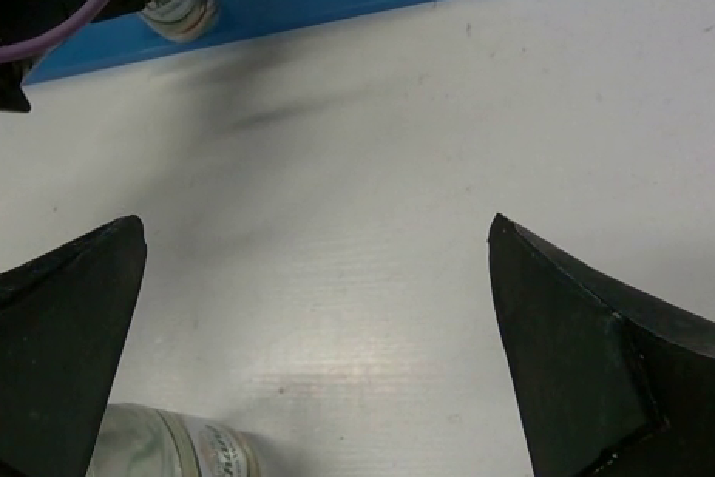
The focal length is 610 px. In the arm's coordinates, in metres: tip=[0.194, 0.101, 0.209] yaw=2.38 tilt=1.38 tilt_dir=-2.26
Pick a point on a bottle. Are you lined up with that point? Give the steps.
Bottle: at (166, 471)
Spot straight below the gripper: (460, 369)
Offset right in the picture ≈ -0.111 m
Offset up in the picture ≈ -0.050 m
Picture right, in the arm's axes = (cos(yaw), sin(yaw)) = (cos(2.38), sin(2.38)) = (-0.724, 0.690)
Picture up, in the arm's axes = (-sin(yaw), cos(yaw)) = (-0.690, -0.724)
Move = offset right · picture right + offset up · picture up = -0.111 · (-0.724, 0.690) + (-0.050) · (-0.690, -0.724) = (0.115, -0.040) m
New position = tip + move = (0.194, 0.101) + (0.115, -0.040) = (0.309, 0.061) m
Distance to move = √(0.115² + (-0.040)²) = 0.122 m
Lined up (within 0.02 m)? 0.122 ≥ 0.02, so no
